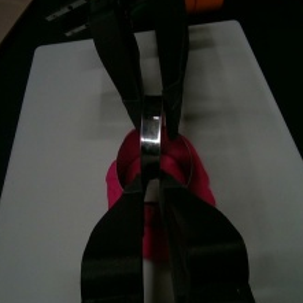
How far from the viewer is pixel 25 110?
0.636 ft

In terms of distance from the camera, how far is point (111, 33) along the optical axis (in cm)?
13.8

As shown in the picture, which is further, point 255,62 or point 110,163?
point 255,62

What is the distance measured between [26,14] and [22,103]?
0.113 m

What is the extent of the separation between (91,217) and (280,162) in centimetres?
14.8

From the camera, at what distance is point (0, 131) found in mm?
186

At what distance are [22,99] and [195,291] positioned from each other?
202mm

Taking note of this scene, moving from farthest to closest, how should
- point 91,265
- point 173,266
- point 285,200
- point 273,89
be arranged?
point 273,89, point 285,200, point 173,266, point 91,265

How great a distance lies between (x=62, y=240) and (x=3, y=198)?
0.057 metres

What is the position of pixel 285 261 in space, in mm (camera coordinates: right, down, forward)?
(88, 54, 139)

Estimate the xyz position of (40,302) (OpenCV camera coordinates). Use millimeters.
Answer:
(-70, 71, 131)

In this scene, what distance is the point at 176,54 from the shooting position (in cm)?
14.0

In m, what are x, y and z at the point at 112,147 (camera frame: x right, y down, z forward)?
(-0.032, -0.002, 0.176)

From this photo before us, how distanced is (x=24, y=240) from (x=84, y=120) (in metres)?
0.085

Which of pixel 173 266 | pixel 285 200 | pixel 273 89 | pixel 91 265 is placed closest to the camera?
pixel 91 265

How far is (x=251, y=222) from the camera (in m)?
0.150

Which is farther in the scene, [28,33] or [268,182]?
[28,33]

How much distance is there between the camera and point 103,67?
0.214m

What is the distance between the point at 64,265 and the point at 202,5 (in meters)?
0.236

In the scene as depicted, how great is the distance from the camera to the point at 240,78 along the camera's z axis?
0.672 ft

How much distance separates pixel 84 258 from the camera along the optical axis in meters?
0.071

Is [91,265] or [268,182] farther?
[268,182]

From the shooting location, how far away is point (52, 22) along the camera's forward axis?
0.811ft
